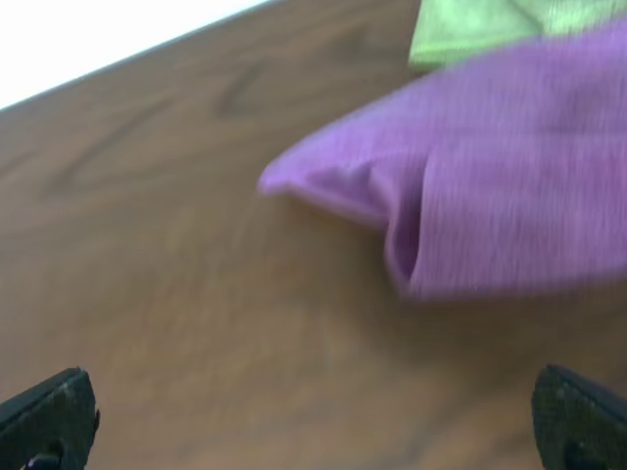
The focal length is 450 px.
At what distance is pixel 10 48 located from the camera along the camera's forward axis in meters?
0.372

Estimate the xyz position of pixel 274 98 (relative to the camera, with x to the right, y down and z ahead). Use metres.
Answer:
(-0.027, -0.093, 0.307)

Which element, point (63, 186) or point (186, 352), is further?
point (63, 186)

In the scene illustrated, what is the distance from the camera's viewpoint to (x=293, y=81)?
1.016ft

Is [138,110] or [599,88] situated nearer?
[599,88]

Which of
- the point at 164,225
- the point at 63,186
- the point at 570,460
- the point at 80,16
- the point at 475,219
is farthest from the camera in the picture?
the point at 80,16

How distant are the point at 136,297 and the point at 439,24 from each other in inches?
9.89

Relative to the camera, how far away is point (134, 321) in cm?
25.7

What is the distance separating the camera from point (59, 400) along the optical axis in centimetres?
8.2

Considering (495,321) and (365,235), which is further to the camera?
(365,235)

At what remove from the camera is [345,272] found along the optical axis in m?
0.240

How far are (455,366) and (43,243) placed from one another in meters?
0.267

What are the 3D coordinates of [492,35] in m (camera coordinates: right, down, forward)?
(0.109, -0.122, 0.278)

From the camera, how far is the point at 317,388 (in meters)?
0.218

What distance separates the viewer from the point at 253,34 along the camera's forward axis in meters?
0.341

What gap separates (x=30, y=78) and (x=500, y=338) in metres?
0.413

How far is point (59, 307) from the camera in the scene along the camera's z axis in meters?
0.273

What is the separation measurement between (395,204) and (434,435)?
0.105m

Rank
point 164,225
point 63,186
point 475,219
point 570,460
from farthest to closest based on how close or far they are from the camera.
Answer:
point 63,186 > point 164,225 > point 475,219 > point 570,460

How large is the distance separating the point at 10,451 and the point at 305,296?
17.7 centimetres

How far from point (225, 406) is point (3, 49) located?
0.355m

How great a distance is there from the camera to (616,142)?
197 millimetres

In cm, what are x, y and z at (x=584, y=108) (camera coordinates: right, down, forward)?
(13.7, -6.4, 22.9)
